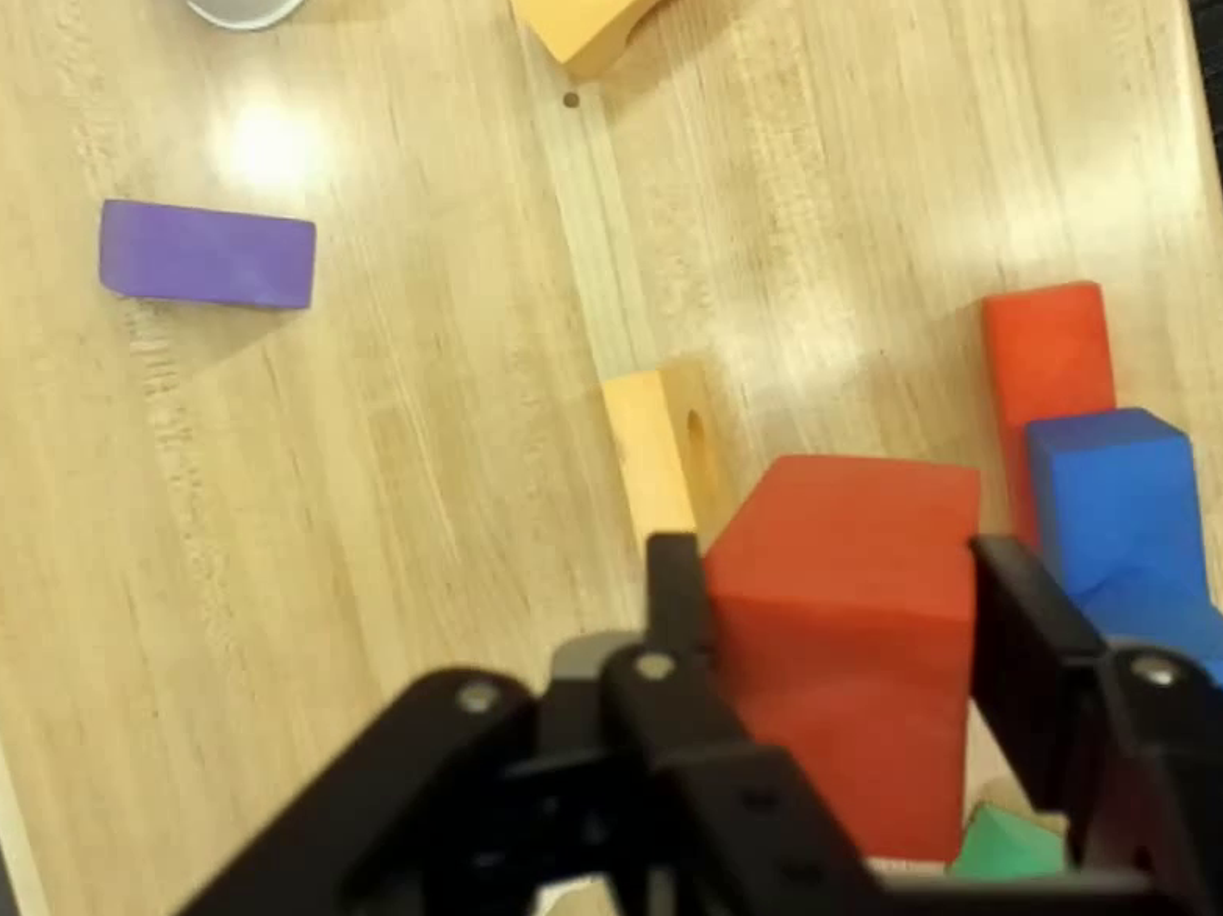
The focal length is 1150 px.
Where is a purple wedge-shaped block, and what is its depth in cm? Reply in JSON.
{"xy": [182, 254], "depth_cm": 45.9}
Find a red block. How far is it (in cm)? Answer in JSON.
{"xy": [842, 590], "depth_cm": 15.4}
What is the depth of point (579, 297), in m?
0.46
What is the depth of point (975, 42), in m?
0.41
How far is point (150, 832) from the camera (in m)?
0.56
